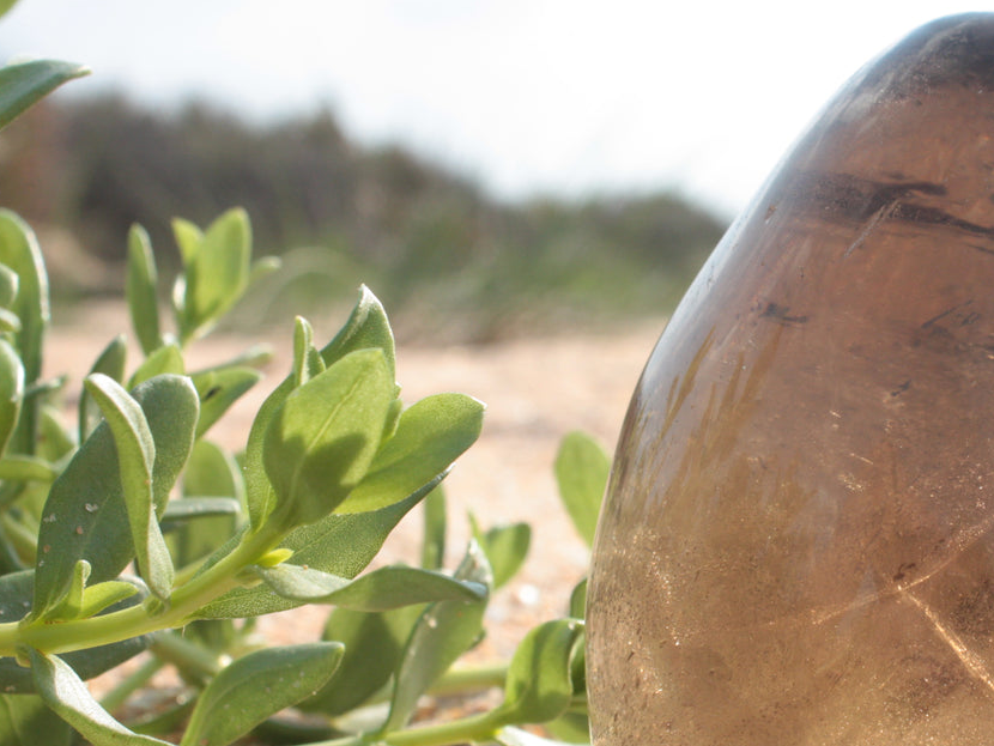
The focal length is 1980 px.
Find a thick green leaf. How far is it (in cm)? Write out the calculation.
Position in the image: (322, 556)
Edges: (199, 618), (435, 486)
Span in the image = sqrt((435 - 199)**2 + (618 - 486)**2) = 270 px
Physical span ~ 1.7 cm
Distance from the camera = focal length * physical span / span in the image = 1980 * 1.7 / 270 = 12.5 cm
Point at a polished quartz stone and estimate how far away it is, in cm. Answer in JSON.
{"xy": [983, 549], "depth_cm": 12.5}
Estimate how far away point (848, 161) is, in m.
0.132
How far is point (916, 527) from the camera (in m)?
0.125
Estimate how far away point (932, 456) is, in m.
0.126
